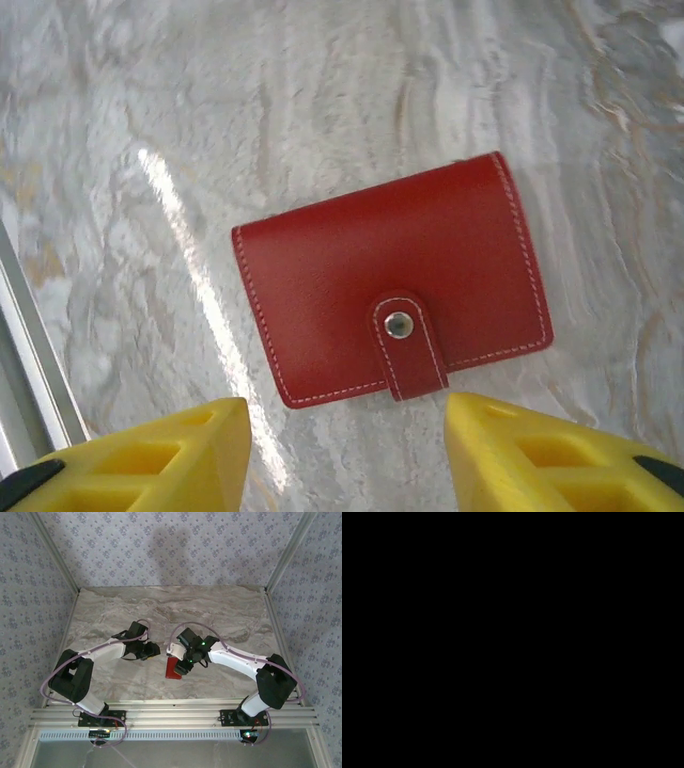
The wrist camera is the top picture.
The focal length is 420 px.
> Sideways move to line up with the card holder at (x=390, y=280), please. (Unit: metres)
Right: 0.016 metres.
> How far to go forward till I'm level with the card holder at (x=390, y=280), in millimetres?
63 millimetres.
